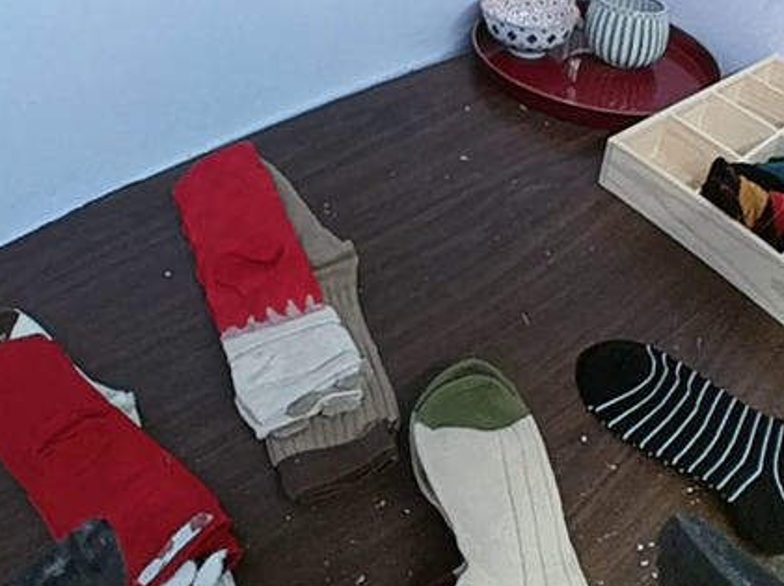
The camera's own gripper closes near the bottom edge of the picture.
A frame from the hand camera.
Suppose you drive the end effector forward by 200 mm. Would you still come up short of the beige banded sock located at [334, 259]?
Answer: Yes.
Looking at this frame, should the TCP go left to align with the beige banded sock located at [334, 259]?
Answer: Yes.
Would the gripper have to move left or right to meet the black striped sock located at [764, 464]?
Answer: right
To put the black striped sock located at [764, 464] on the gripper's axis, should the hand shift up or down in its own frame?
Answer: down
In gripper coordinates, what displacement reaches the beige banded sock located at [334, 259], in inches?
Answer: left by 1.7, down by 4.5 and forward by 13.3
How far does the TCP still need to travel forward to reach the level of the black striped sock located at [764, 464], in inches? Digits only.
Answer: 7.0
